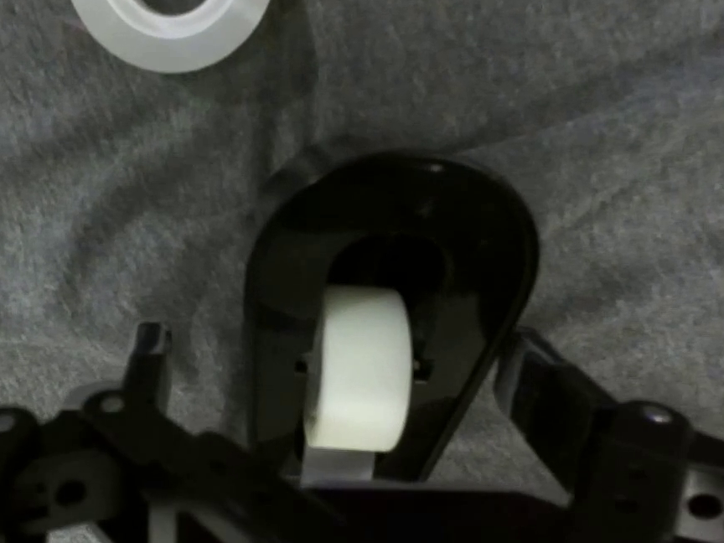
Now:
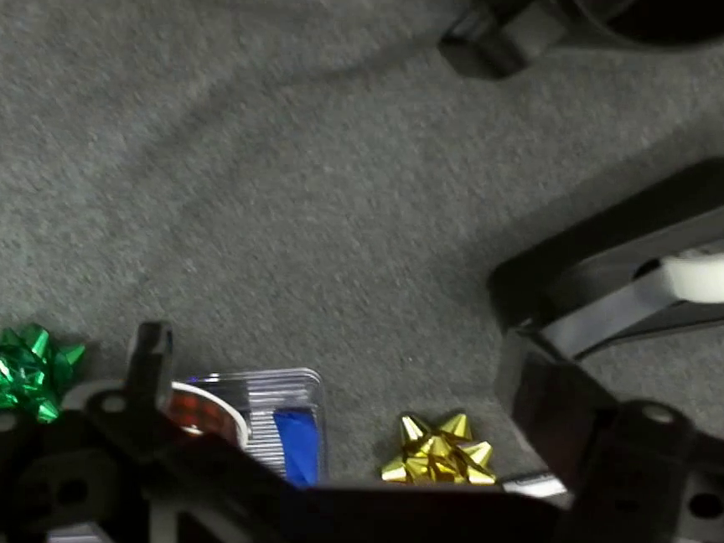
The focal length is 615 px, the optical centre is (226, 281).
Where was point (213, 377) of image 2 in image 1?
out of view
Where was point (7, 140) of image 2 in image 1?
out of view
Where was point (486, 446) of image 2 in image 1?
out of view
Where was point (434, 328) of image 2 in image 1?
out of view
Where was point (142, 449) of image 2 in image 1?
on the gripper
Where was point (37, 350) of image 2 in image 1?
out of view
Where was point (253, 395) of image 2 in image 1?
out of view
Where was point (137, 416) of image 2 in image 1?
on the gripper
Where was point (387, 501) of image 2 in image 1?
on the gripper
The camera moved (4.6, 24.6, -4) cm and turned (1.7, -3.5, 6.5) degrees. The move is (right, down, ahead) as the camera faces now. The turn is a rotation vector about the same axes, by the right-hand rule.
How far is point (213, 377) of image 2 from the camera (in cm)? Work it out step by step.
Match in image 1: out of view, so can't triangulate
Depth ≈ 36.3 cm
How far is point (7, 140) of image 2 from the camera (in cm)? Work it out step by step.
Match in image 1: out of view, so can't triangulate
Depth ≈ 31.8 cm
